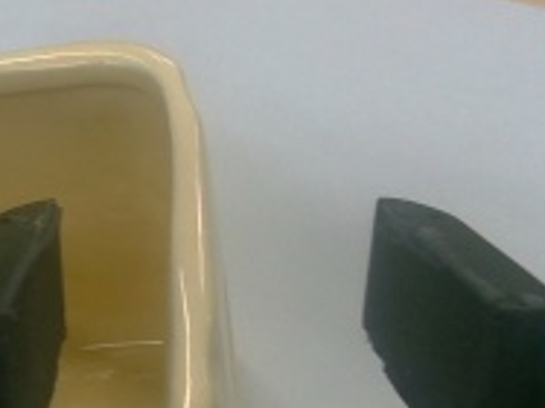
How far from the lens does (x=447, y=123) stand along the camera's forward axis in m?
0.25

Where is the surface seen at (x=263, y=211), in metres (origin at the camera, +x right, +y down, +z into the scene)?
(-0.004, 0.003, 0.225)

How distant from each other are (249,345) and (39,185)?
0.09 m

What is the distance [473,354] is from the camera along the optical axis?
0.08 m

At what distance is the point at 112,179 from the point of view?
129mm

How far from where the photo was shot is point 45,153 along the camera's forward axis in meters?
0.12

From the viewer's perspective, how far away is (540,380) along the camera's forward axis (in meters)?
0.08

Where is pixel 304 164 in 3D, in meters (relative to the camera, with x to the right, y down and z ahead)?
(0.011, -0.014, 0.238)

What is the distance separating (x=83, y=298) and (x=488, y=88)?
0.575ft

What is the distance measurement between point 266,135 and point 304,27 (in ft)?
0.21

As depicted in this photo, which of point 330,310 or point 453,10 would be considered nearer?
point 330,310

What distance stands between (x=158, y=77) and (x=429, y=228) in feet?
0.16

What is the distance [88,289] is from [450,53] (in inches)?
7.12

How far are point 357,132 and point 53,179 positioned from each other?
143mm

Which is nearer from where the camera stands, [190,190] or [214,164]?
[190,190]

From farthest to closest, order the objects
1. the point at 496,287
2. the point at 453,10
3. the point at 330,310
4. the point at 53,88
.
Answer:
the point at 453,10 → the point at 330,310 → the point at 53,88 → the point at 496,287

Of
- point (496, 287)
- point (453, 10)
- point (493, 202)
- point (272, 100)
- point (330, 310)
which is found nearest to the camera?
point (496, 287)

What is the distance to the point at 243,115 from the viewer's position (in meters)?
0.25

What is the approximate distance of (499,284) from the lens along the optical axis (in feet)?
0.27

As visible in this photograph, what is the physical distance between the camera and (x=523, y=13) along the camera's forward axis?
11.19 inches

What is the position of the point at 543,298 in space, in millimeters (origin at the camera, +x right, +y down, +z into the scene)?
(31, 11, 79)

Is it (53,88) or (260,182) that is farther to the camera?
(260,182)

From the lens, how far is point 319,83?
26.3 cm
